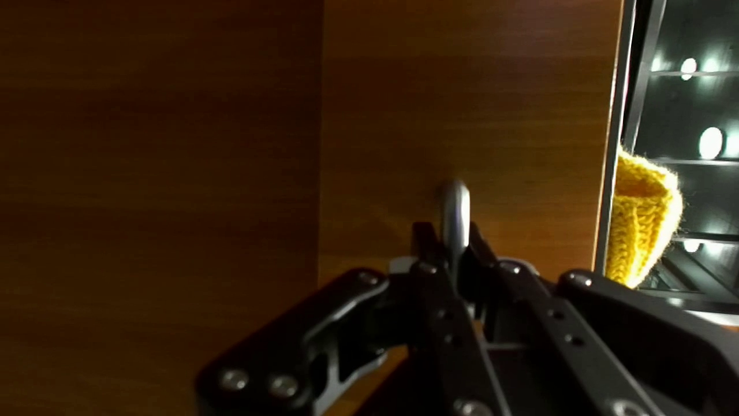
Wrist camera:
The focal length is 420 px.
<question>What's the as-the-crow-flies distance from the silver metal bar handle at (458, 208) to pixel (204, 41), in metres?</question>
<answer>They're about 0.246 metres apart.</answer>
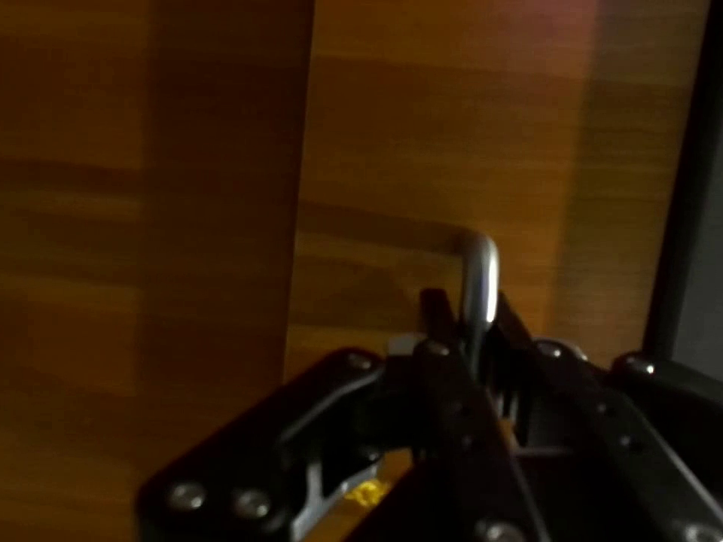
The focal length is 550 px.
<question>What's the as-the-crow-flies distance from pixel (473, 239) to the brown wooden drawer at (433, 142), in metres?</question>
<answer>They're about 0.033 metres apart.</answer>
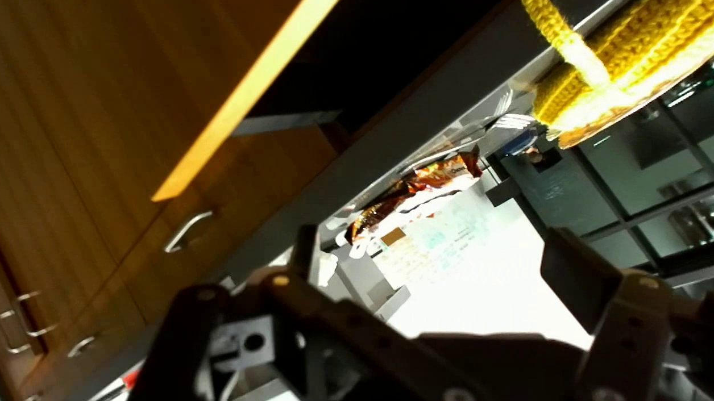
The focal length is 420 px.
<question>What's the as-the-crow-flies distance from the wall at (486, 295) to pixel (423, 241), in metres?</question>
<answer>They're about 0.947 metres apart.</answer>
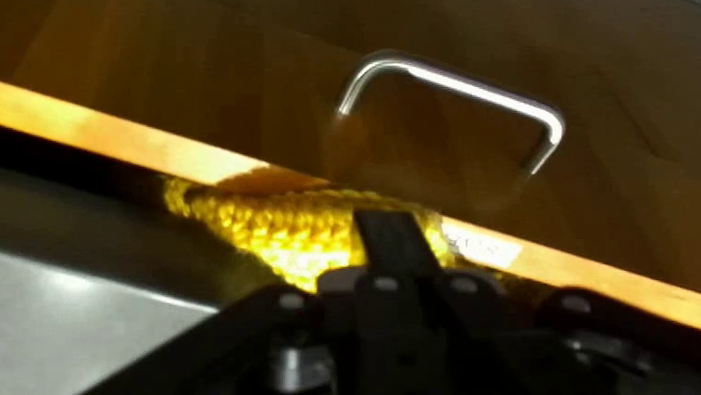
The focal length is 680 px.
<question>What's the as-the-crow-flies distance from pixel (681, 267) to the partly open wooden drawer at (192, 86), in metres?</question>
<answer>They're about 0.219 metres apart.</answer>
